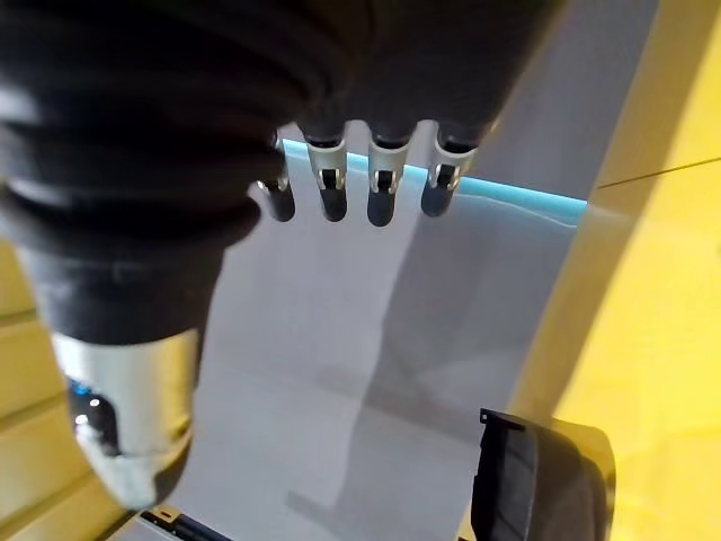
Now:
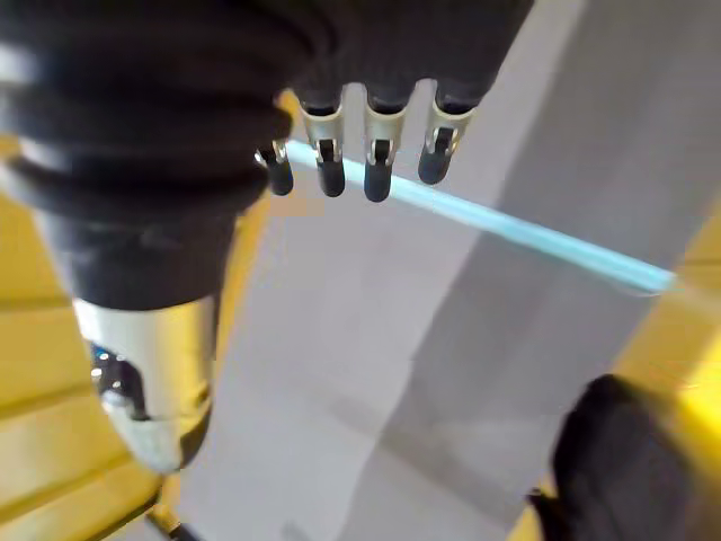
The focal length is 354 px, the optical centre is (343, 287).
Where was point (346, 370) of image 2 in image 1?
[321, 341]
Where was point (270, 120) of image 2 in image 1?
on the gripper
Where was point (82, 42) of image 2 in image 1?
on the gripper
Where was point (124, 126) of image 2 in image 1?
on the gripper
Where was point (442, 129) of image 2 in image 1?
on the gripper
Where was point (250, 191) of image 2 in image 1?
on the gripper
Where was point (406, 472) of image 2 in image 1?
[393, 424]
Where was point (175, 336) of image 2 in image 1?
on the gripper
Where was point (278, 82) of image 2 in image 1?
on the gripper
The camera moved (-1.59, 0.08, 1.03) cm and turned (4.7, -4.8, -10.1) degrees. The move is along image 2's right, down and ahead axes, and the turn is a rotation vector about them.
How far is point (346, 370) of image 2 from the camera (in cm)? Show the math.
Same point in image 1: (321, 341)
Lens distortion: small
With the camera's turn undone = (321, 341) rotated by (-4.7, 4.8, 10.1) degrees = (339, 369)
Disparity in x = 339 - 346 = -7 px, too small to triangulate
Depth ≈ 76.2 cm
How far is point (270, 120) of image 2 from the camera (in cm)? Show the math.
Same point in image 1: it moves with the camera, so can't triangulate
Depth ≈ 6.3 cm
